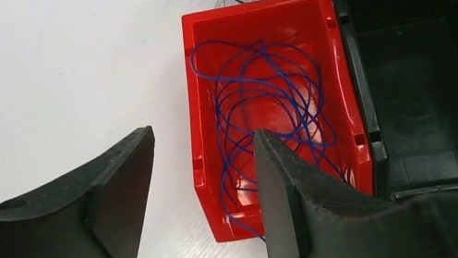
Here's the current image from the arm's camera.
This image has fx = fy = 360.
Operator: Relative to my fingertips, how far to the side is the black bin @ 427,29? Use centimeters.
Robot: Right: 19.9 centimetres.
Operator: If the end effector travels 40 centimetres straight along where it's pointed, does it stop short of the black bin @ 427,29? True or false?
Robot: False.
